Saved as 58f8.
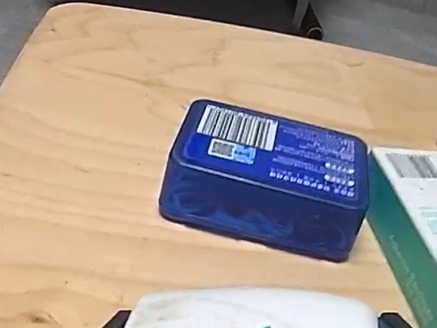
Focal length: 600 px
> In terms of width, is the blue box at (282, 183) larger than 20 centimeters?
No
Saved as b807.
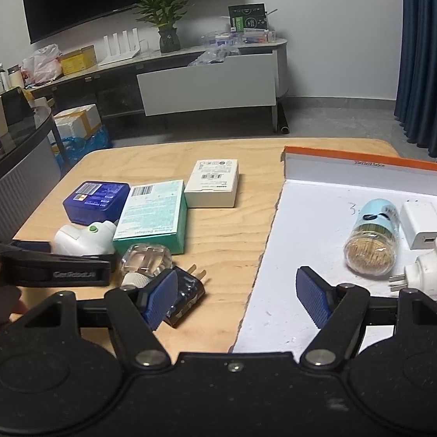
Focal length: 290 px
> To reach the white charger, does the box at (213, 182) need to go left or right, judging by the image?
Right
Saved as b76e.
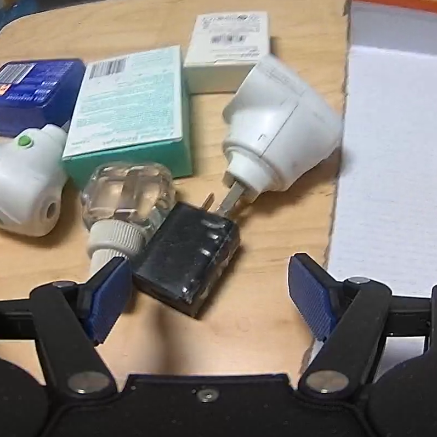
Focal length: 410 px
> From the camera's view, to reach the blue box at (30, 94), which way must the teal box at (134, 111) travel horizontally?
Left
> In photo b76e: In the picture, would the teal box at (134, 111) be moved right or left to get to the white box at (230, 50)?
Right
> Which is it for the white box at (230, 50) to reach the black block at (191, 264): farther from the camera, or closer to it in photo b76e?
Closer
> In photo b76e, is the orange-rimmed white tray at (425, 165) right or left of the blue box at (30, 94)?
Right
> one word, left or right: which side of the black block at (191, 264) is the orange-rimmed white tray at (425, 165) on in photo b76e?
Right
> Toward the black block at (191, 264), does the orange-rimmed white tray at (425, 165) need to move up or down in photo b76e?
Down
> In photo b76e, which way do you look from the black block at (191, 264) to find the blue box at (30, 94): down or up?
Up
